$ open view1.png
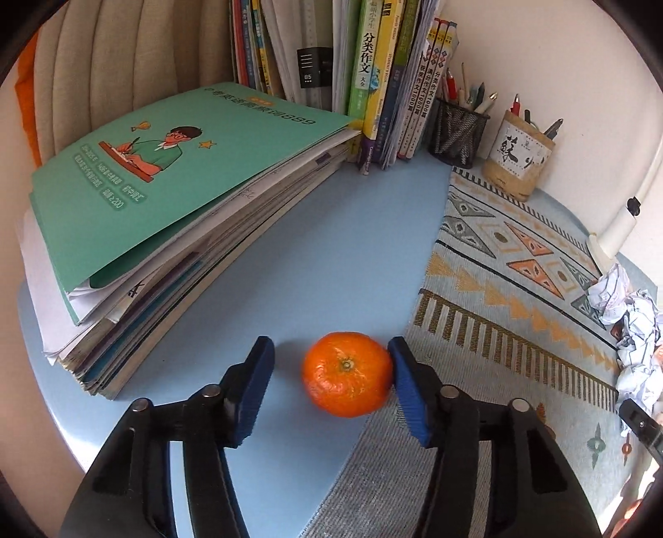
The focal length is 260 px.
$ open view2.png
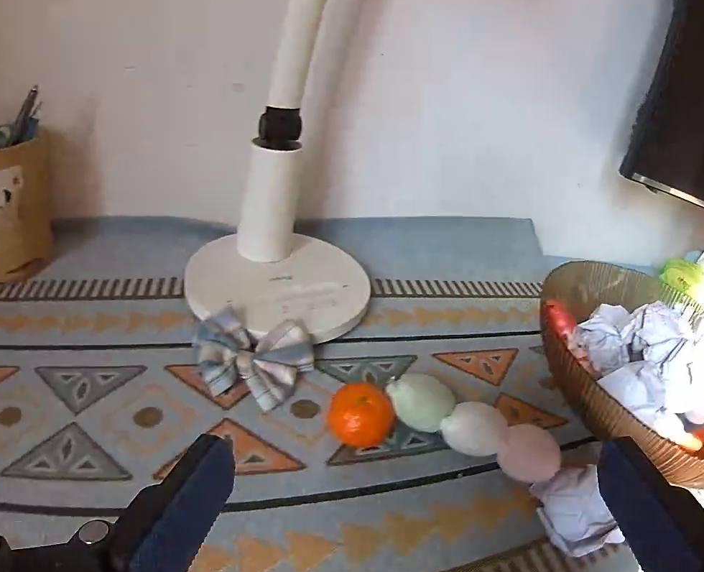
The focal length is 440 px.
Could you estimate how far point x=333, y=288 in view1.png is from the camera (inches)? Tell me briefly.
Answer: The camera is 6.1 inches from point x=333, y=288 in view1.png.
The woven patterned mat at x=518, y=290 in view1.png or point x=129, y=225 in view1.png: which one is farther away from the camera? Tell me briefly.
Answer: The woven patterned mat at x=518, y=290 in view1.png, it's more distant.
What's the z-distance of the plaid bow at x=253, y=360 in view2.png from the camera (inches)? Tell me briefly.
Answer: That's 10.7 inches.
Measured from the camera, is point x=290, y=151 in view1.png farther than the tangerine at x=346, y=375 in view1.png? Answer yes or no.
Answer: yes
